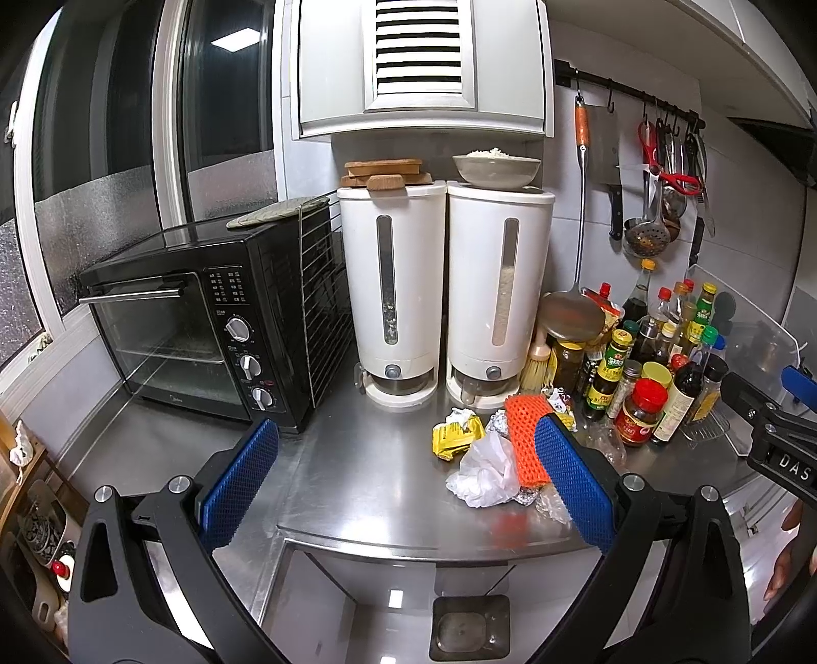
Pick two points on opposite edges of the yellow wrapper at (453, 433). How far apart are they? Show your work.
Real size ≈ 9.2 cm
Opposite edges: (432, 450), (477, 415)
Size in pixels = √((477 − 432)² + (450 − 415)²) = 57 px
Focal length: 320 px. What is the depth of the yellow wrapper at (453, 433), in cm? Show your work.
Depth = focal length × real size / size in pixels = 320 × 9.2 / 57 = 51.6 cm
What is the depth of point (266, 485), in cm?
42.1
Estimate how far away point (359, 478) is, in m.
0.447
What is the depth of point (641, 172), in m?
0.457
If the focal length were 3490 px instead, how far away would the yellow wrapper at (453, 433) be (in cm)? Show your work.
Depth = focal length × real size / size in pixels = 3490 × 9.2 / 57 = 563.3 cm
